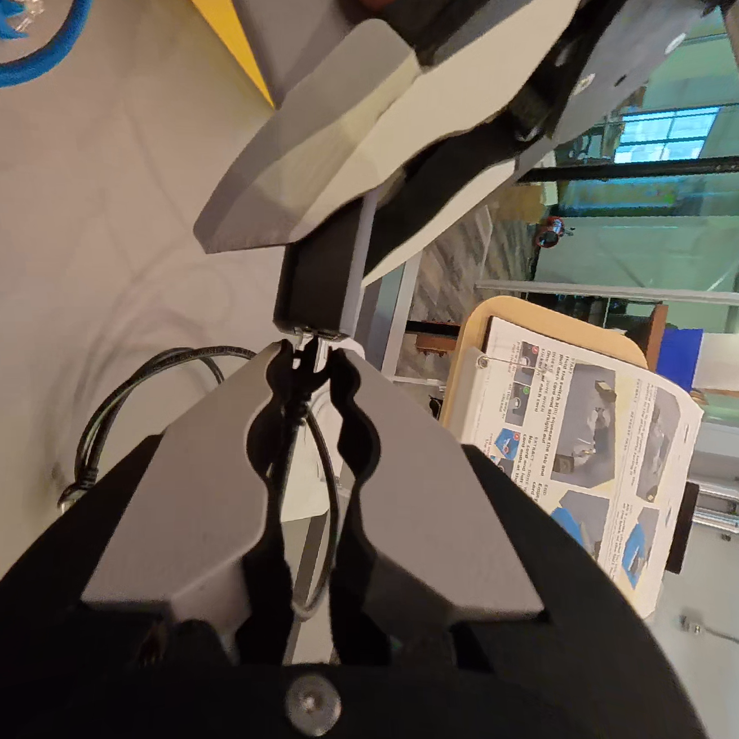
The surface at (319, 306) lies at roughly 11.5 centimetres from the camera.
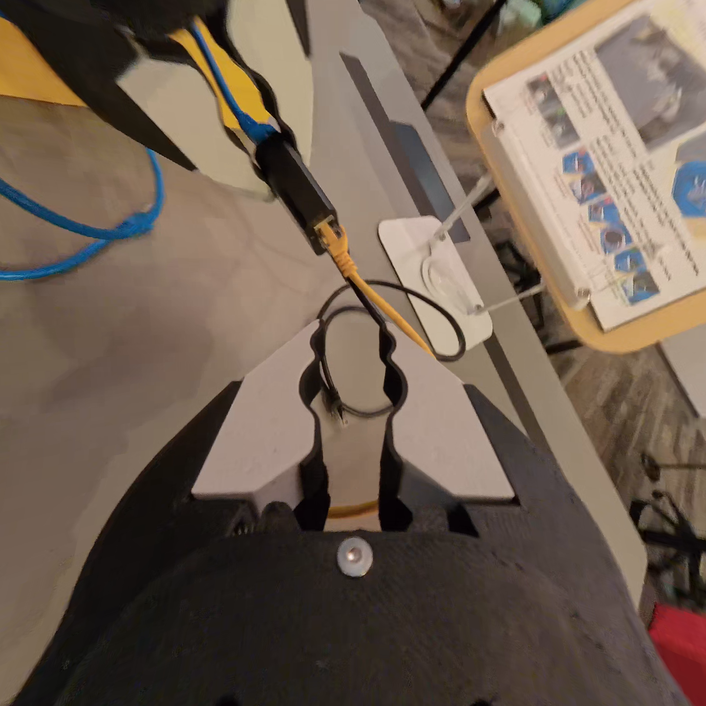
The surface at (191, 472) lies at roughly 6.7 centimetres from the camera.
